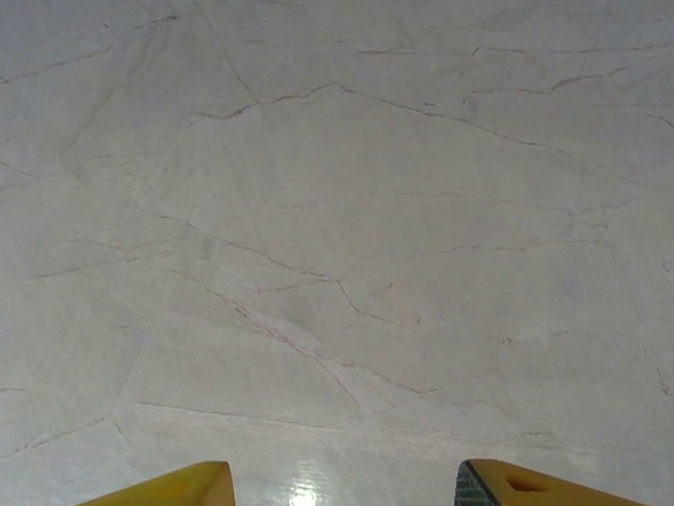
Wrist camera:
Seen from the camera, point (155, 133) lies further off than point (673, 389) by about 4 centimeters.
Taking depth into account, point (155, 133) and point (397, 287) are 14 centimeters apart.
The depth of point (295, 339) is 25 centimeters.
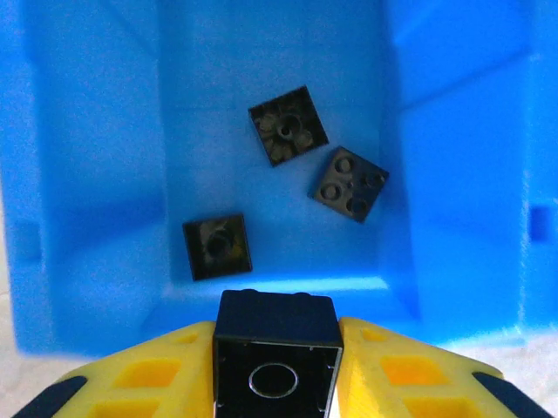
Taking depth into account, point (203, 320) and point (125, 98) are 11 centimeters apart.
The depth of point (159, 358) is 7 centimeters.
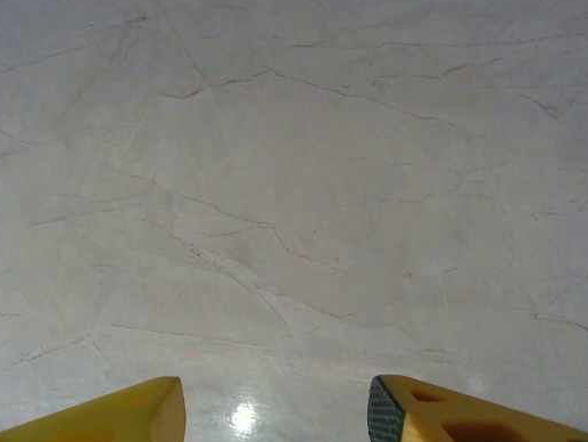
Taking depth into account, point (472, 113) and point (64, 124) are 24 centimeters apart.
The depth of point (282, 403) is 26 centimeters.
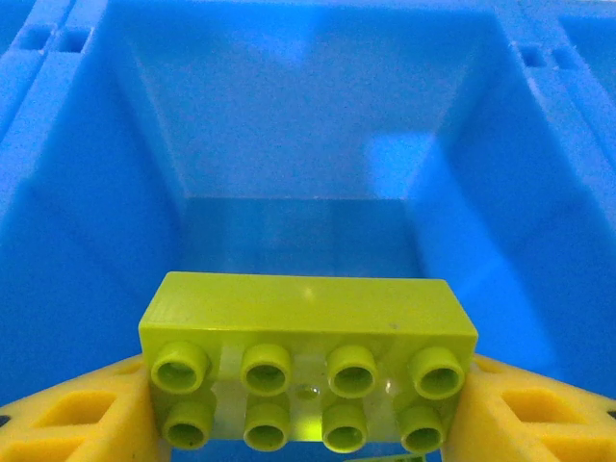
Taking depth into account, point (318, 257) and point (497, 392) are 13 centimeters apart.
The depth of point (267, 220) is 21 centimeters.
